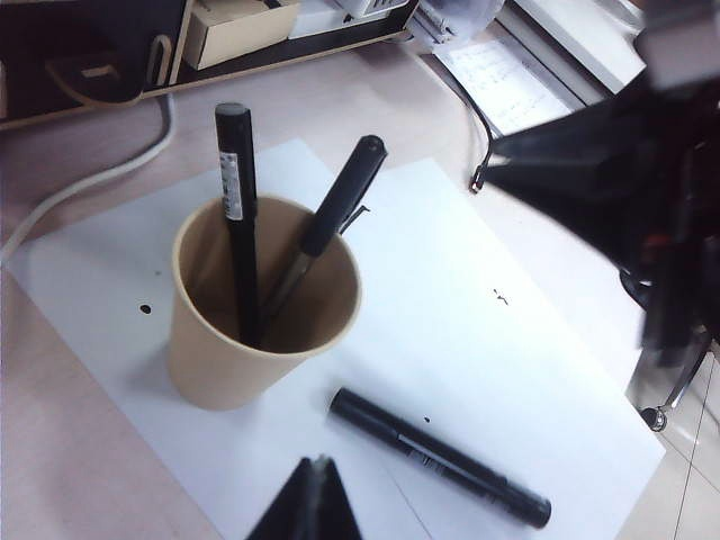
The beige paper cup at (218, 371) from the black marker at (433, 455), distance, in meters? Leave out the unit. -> 0.142
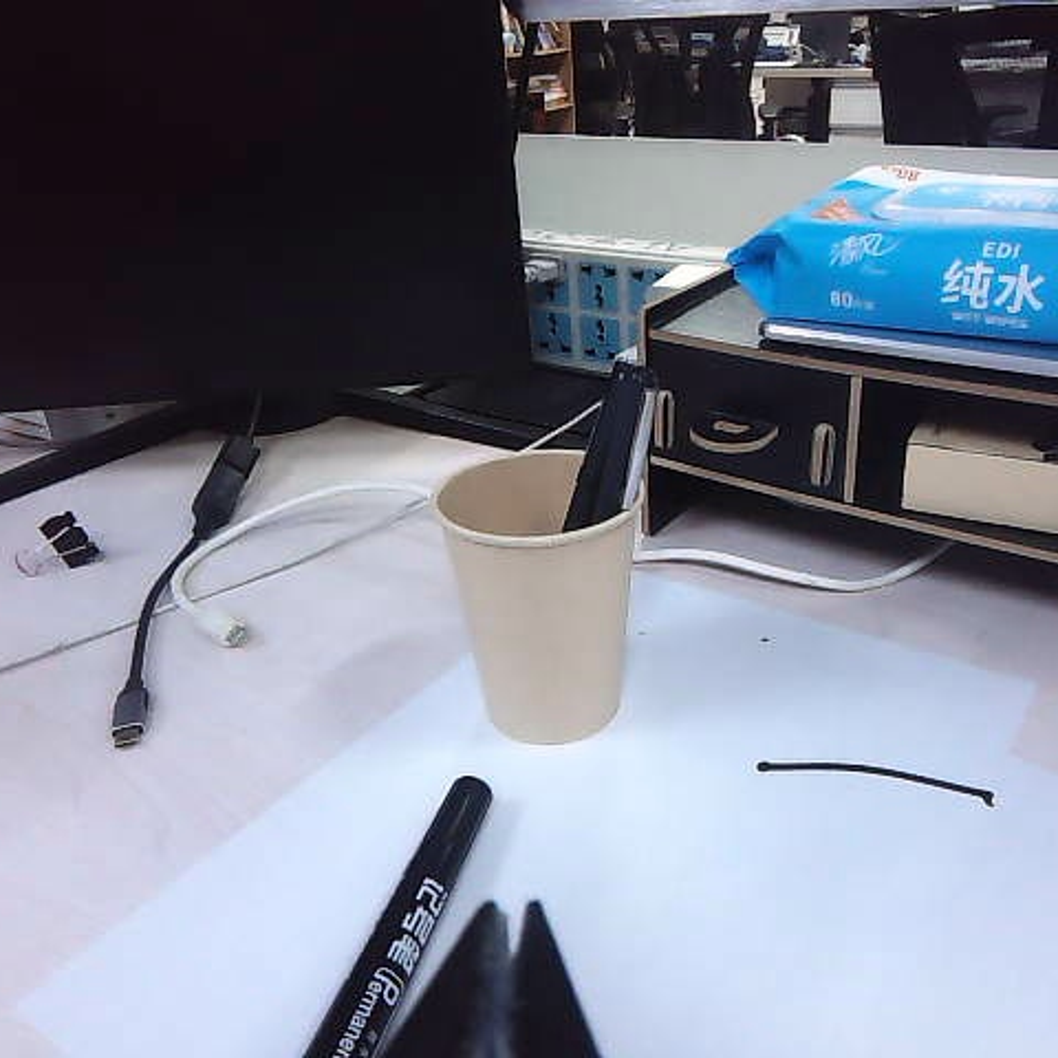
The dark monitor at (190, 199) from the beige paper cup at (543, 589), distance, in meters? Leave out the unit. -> 0.344
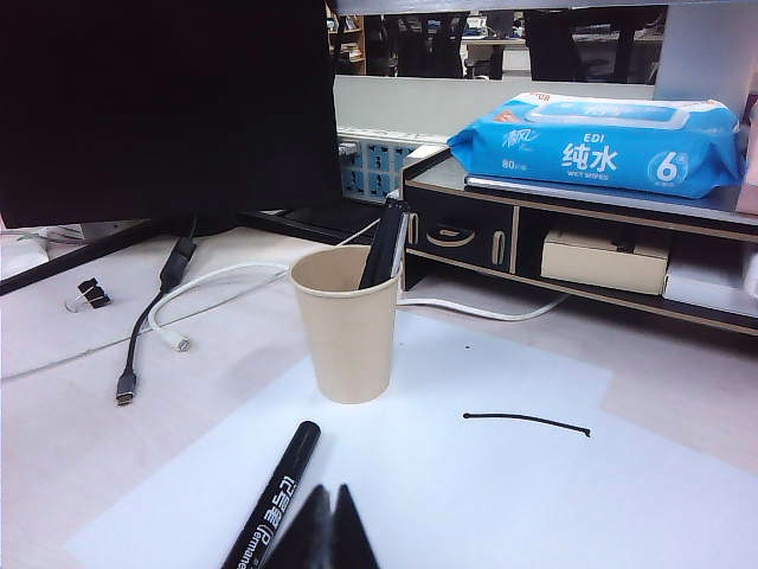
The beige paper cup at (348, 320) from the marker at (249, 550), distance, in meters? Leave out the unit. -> 0.137
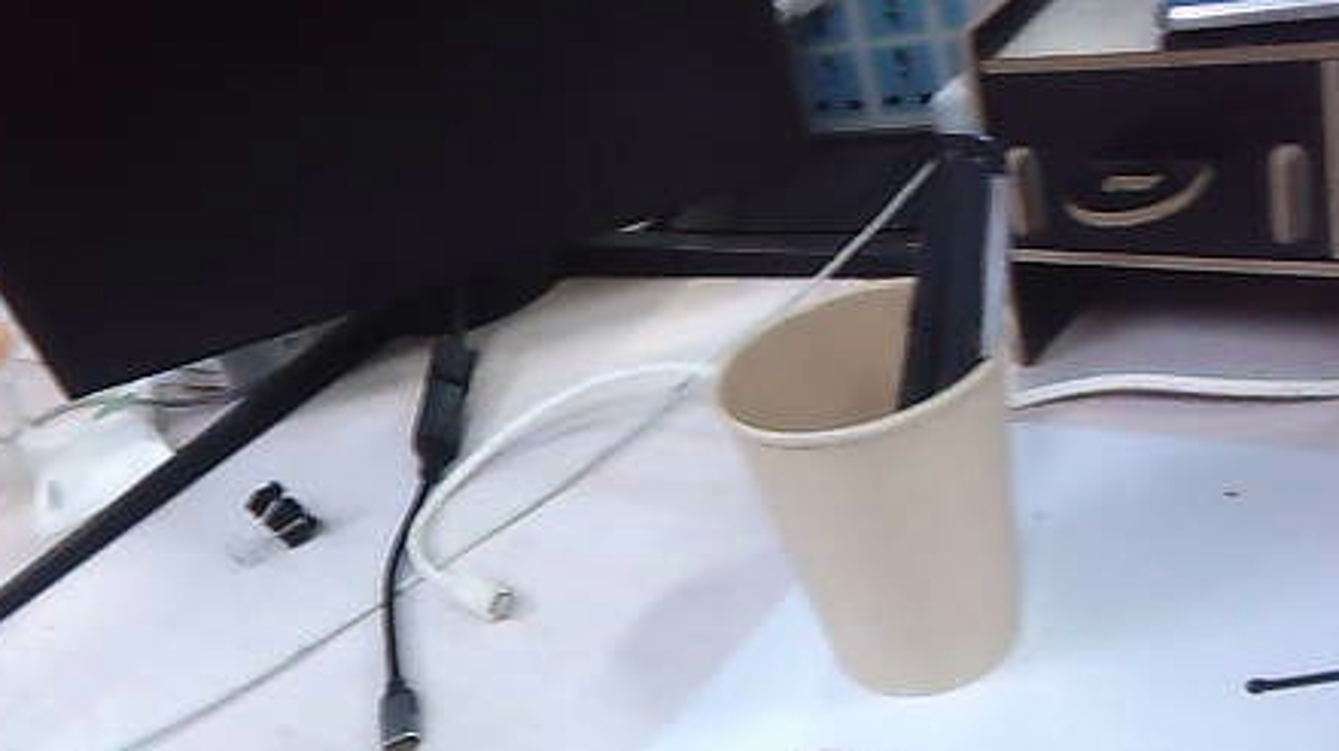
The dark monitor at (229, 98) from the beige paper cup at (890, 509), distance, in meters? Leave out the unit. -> 0.368
